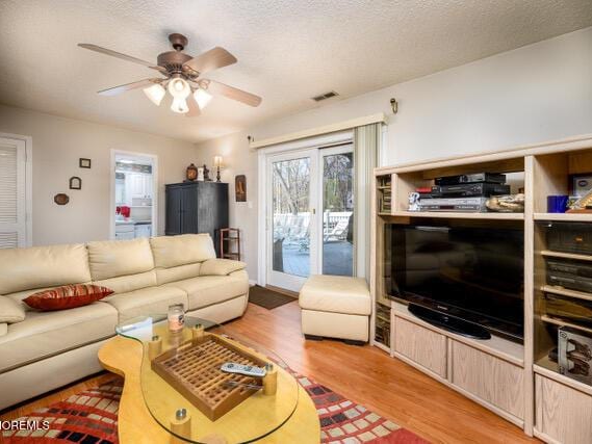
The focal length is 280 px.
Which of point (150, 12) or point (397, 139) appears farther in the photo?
point (397, 139)

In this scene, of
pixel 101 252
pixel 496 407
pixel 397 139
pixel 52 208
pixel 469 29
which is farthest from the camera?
pixel 52 208

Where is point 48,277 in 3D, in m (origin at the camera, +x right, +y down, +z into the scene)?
(-1.97, 0.44, 2.14)

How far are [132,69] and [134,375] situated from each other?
255 centimetres

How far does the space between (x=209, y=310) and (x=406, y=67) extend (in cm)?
293

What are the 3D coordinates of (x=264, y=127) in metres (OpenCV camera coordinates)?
(-0.49, -1.44, 4.27)

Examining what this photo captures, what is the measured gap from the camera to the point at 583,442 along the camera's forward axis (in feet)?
4.66

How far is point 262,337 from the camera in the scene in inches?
105

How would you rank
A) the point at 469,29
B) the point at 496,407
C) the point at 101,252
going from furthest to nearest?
the point at 101,252 → the point at 469,29 → the point at 496,407

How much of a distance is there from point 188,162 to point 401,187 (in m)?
4.25

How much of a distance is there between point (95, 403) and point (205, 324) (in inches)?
30.5

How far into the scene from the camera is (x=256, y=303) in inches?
142

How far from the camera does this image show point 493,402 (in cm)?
173

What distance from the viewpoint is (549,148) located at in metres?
1.54

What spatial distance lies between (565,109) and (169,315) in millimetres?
3161

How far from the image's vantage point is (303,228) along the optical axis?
3.96 m

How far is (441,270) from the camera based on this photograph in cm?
214

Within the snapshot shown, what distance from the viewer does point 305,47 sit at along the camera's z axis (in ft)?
7.44

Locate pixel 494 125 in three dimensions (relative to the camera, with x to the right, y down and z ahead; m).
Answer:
(1.67, -0.82, 2.48)

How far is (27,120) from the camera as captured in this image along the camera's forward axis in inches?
139

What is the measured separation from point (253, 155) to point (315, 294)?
8.80ft

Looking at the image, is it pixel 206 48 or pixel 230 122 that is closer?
pixel 206 48
